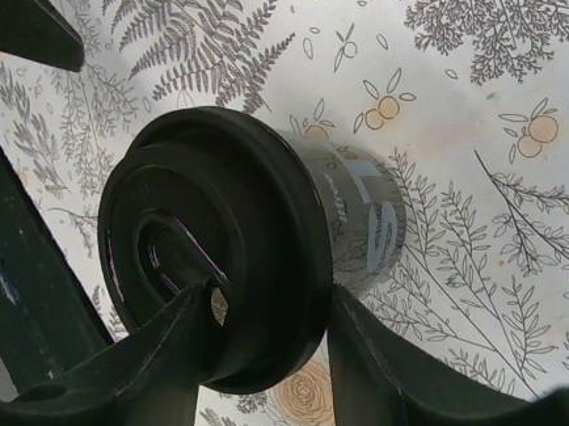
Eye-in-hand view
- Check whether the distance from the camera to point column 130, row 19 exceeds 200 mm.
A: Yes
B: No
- A: Yes
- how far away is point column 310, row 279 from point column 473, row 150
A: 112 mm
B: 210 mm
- A: 112 mm
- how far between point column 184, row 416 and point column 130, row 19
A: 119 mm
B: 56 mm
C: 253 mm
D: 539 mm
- C: 253 mm
